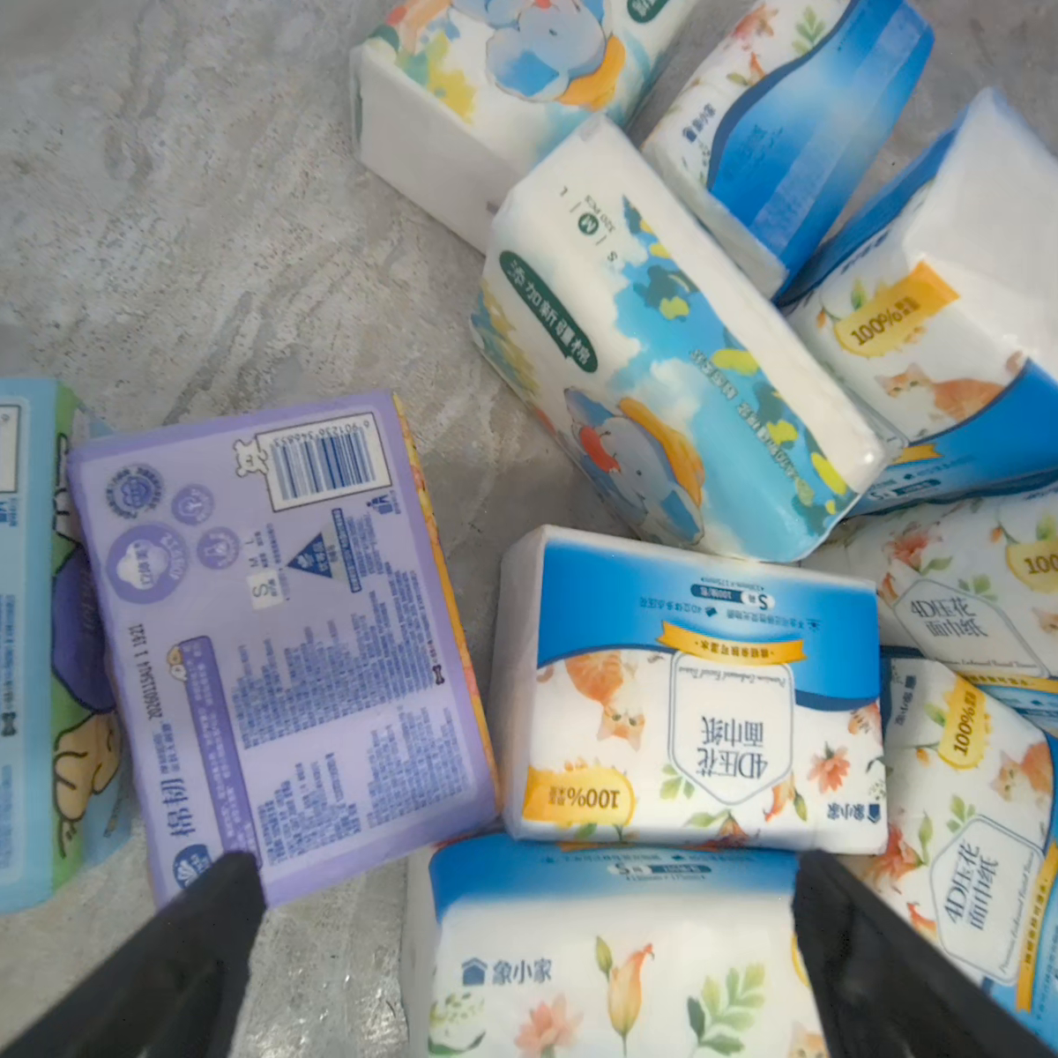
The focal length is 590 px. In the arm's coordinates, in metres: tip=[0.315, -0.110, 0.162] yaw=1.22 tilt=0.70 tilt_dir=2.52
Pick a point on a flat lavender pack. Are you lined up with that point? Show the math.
Flat lavender pack: at (264, 642)
Where the gripper would land if lowered straight down: (464, 775)
Offset right in the picture ≈ -0.060 m
Offset up in the picture ≈ 0.038 m
Picture right, in the arm's axes = (cos(yaw), sin(yaw)) = (cos(1.22), sin(1.22)) = (0.344, 0.939)
Picture up, in the arm's axes = (-sin(yaw), cos(yaw)) = (-0.939, 0.344)
Move = offset right × picture right + offset up × picture up = -0.060 × (0.344, 0.939) + 0.038 × (-0.939, 0.344) = (-0.056, -0.043) m
Goal = tip + move = (0.315, -0.110) + (-0.056, -0.043) = (0.259, -0.153) m
Length of the move = √((-0.056)² + (-0.043)²) = 0.071 m
Lined up (within 0.02 m)? 0.071 ≥ 0.02, so no
